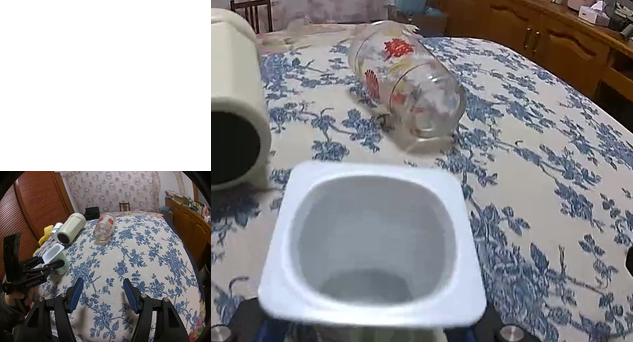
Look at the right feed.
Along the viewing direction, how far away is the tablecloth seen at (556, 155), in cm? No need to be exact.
26 centimeters from the camera.

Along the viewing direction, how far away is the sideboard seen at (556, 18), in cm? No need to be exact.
121 centimeters from the camera.

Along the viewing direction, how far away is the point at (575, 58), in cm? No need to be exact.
119 centimeters from the camera.

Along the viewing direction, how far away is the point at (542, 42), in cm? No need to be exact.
131 centimeters from the camera.

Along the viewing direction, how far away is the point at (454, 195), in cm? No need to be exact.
11 centimeters from the camera.

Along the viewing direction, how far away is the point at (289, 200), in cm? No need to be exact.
10 centimeters from the camera.

